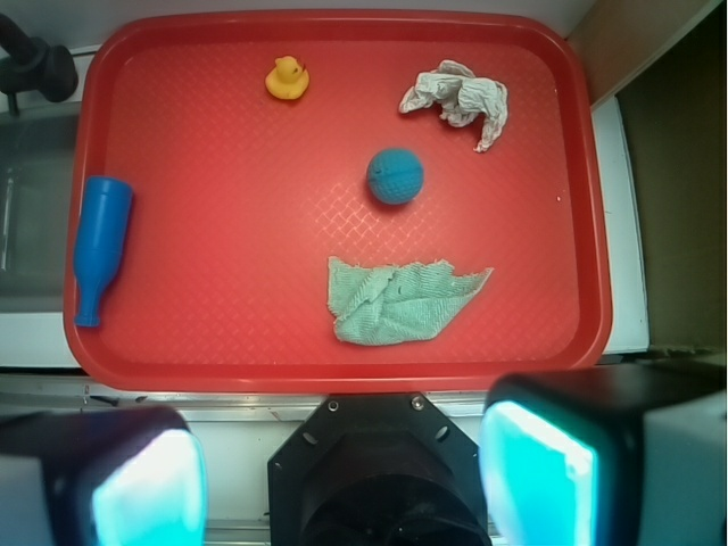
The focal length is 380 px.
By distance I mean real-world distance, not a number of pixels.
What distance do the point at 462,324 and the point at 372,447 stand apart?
11.9cm

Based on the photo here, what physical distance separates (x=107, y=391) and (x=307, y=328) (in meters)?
0.167

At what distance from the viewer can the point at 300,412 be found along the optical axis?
0.285 metres

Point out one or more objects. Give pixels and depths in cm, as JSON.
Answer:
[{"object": "blue toy bottle", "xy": [100, 245], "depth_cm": 26.8}, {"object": "red tray", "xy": [228, 364], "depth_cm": 28.6}, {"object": "blue knitted ball", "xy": [395, 176], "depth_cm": 27.1}, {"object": "pale green cloth", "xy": [398, 302], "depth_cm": 27.8}, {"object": "crumpled white paper", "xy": [457, 98], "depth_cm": 28.9}, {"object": "yellow duck", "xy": [287, 79], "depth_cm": 29.2}]

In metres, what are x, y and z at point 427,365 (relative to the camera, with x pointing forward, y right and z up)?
(0.286, 0.062, -0.067)

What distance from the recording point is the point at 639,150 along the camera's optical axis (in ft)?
1.007

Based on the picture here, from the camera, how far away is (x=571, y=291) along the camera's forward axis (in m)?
0.298

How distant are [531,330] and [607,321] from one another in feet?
0.198

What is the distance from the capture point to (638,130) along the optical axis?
0.304 m

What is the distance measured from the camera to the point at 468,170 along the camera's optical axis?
30.3 centimetres

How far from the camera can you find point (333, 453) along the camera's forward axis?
0.243 m

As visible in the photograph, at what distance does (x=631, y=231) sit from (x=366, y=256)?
0.772 feet

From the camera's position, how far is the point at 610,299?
0.942 feet

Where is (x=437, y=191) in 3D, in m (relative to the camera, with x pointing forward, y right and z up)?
(0.300, 0.074, 0.070)

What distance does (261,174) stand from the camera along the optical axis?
0.299 meters
